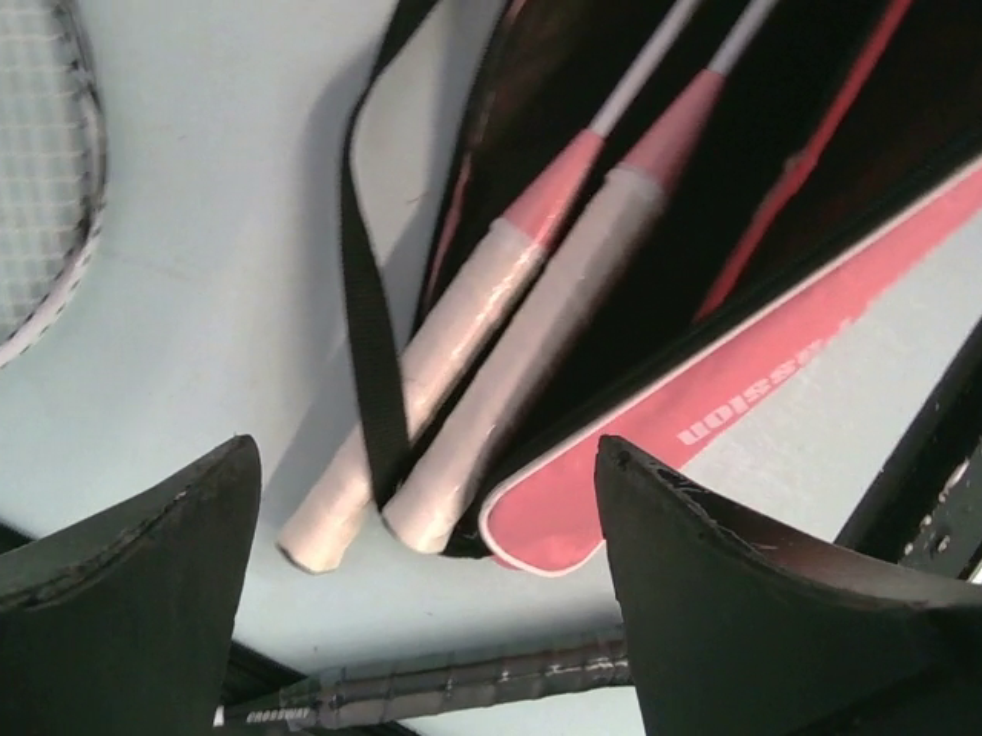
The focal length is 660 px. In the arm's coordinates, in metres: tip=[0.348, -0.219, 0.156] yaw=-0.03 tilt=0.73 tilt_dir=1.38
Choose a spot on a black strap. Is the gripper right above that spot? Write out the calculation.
Black strap: at (375, 356)
Where the gripper would land: (389, 367)
Gap right in the picture ≈ -0.005 m
Gap up in the picture ≈ 0.004 m
Picture right, in the arm's axes = (cos(yaw), sin(yaw)) = (cos(-0.03), sin(-0.03)) = (1.000, -0.030)
Picture up, in the arm's axes = (-sin(yaw), cos(yaw)) = (0.030, 1.000)
Move = gap right × picture right + gap up × picture up = -0.005 × (1.000, -0.030) + 0.004 × (0.030, 1.000) = (-0.005, 0.004) m
Target = tip + move = (0.348, -0.219) + (-0.005, 0.004) = (0.343, -0.215) m
Distance to move = √((-0.005)² + 0.004²) = 0.006 m
Lined up (within 0.02 m)? 0.006 < 0.02, so yes
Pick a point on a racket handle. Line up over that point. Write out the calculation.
Racket handle: at (428, 505)
Where the gripper would land: (389, 367)
Gap right in the picture ≈ 0.014 m
Gap up in the picture ≈ -0.054 m
Picture right, in the arm's axes = (cos(yaw), sin(yaw)) = (cos(-0.03), sin(-0.03)) = (1.000, -0.030)
Picture up, in the arm's axes = (-sin(yaw), cos(yaw)) = (0.030, 1.000)
Move = gap right × picture right + gap up × picture up = 0.014 × (1.000, -0.030) + (-0.054) × (0.030, 1.000) = (0.012, -0.054) m
Target = tip + move = (0.348, -0.219) + (0.012, -0.054) = (0.360, -0.273) m
Distance to move = √(0.012² + (-0.054)²) = 0.055 m
Lined up to begin with (within 0.02 m)? 0.055 ≥ 0.02, so no
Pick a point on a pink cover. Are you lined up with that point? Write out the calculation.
Pink cover: at (542, 532)
Where the gripper would land: (389, 367)
Gap right in the picture ≈ 0.059 m
Gap up in the picture ≈ -0.067 m
Picture right, in the arm's axes = (cos(yaw), sin(yaw)) = (cos(-0.03), sin(-0.03)) = (1.000, -0.030)
Picture up, in the arm's axes = (-sin(yaw), cos(yaw)) = (0.030, 1.000)
Move = gap right × picture right + gap up × picture up = 0.059 × (1.000, -0.030) + (-0.067) × (0.030, 1.000) = (0.057, -0.069) m
Target = tip + move = (0.348, -0.219) + (0.057, -0.069) = (0.405, -0.288) m
Distance to move = √(0.057² + (-0.069)²) = 0.089 m
Lined up (within 0.02 m)? 0.089 ≥ 0.02, so no
